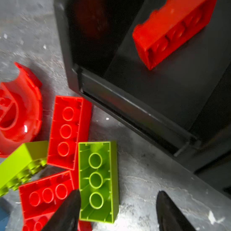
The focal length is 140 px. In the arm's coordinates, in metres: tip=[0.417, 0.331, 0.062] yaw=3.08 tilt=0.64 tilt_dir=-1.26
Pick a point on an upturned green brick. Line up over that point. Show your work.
Upturned green brick: pixel (98, 179)
Going straight down, the gripper lands at: (129, 177)
Offset right in the picture: about -0.026 m
Offset up in the picture: about 0.000 m
Picture right, in the arm's axes = (cos(yaw), sin(yaw)) = (cos(3.08), sin(3.08)) = (-0.998, 0.062)
Picture up, in the arm's axes = (-sin(yaw), cos(yaw)) = (-0.062, -0.998)
Move = offset right * picture right + offset up * picture up = -0.026 * (-0.998, 0.062) + 0.000 * (-0.062, -0.998) = (0.026, -0.002) m
Target = tip + move = (0.417, 0.331) + (0.026, -0.002) = (0.443, 0.329) m
Length of the move = sqrt(0.026^2 + (-0.002)^2) = 0.026 m
Lined up to begin with (within 0.02 m)? 0.026 >= 0.02, so no
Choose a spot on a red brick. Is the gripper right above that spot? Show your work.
Red brick: pixel (172, 27)
Going straight down, the gripper lands at: (129, 177)
Offset right in the picture: about 0.040 m
Offset up in the picture: about 0.113 m
Picture right, in the arm's axes = (cos(yaw), sin(yaw)) = (cos(3.08), sin(3.08)) = (-0.998, 0.062)
Picture up, in the arm's axes = (-sin(yaw), cos(yaw)) = (-0.062, -0.998)
Move = offset right * picture right + offset up * picture up = 0.040 * (-0.998, 0.062) + 0.113 * (-0.062, -0.998) = (-0.047, -0.110) m
Target = tip + move = (0.417, 0.331) + (-0.047, -0.110) = (0.370, 0.221) m
Length of the move = sqrt((-0.047)^2 + (-0.110)^2) = 0.120 m
Lined up (within 0.02 m)? 0.120 >= 0.02, so no
